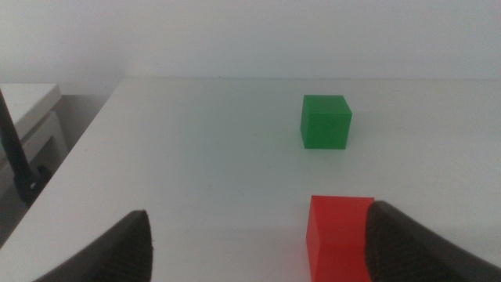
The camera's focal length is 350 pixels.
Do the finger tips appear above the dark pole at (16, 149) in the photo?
No.
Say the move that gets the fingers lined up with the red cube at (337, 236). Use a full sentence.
You point straight at the red cube at (337, 236) after moving 5.7cm right and 7.8cm down.
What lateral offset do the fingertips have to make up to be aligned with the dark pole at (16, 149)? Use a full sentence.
Centering the tool tip on the dark pole at (16, 149) calls for a sideways translation of 29.4cm left.
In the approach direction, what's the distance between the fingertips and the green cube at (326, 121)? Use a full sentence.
The forward offset of the green cube at (326, 121) from the gripper's fingertips along the approach axis is 31.4cm.
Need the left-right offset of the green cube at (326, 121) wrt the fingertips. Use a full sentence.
Centering the tool tip on the green cube at (326, 121) calls for a sideways translation of 9.0cm right.
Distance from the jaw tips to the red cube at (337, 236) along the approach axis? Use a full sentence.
The remaining forward travel before the fingers are even with the red cube at (337, 236) is 10.7cm.
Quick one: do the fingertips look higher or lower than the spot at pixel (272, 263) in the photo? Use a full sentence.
The fingertips are higher in the photo.
